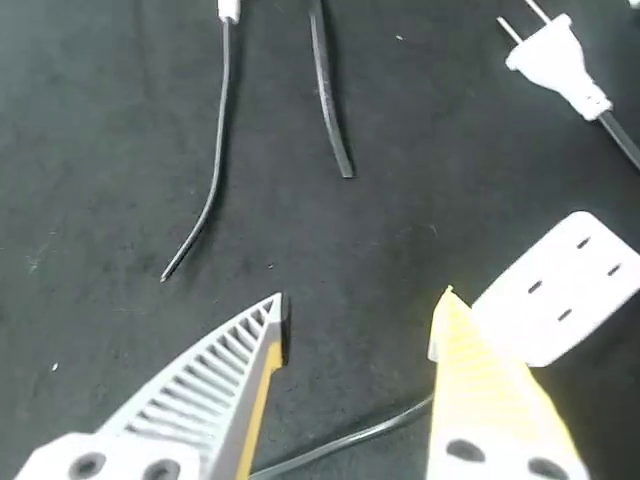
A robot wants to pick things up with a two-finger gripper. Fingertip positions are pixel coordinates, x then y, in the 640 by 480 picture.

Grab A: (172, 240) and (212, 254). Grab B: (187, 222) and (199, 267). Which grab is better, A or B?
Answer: A

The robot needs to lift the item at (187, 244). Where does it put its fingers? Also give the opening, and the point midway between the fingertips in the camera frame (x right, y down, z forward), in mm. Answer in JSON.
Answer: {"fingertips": [[167, 235], [218, 255]], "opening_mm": 28, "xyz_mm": [-52, 5, 202]}

